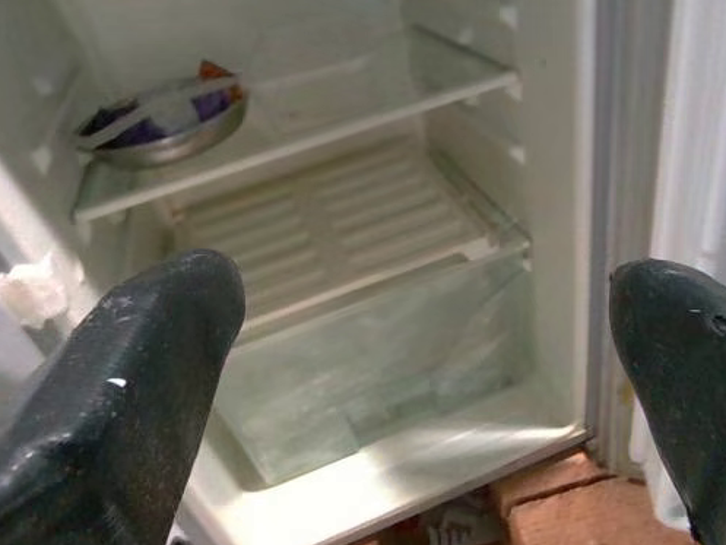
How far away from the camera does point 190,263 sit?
8.8 cm

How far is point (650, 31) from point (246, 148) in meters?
0.331

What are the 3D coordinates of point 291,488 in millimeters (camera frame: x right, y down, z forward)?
(-86, 261, 722)

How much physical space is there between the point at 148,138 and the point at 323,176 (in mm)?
283

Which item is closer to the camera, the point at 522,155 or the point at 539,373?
the point at 522,155

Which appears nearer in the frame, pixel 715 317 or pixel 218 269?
pixel 715 317

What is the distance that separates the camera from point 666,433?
0.277ft

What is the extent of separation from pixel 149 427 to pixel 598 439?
69.1cm

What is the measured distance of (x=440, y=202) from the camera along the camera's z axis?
66.5 cm

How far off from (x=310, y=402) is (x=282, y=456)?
87mm

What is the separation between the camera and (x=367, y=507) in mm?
689

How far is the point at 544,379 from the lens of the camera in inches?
28.74

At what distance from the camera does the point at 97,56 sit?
2.099 ft

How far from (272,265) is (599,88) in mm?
378

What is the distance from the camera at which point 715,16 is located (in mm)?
285

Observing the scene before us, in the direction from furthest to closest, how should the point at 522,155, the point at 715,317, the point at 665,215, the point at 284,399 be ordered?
the point at 284,399, the point at 522,155, the point at 665,215, the point at 715,317

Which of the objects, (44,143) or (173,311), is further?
(44,143)

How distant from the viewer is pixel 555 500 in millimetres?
698

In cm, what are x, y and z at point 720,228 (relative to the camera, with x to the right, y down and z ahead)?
(22.6, -2.7, 35.9)

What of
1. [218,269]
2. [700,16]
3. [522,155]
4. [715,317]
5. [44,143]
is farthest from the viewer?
[522,155]

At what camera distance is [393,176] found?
2.387 feet

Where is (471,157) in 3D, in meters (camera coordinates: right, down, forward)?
(0.126, -0.133, 0.675)

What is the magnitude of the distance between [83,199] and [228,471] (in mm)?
354
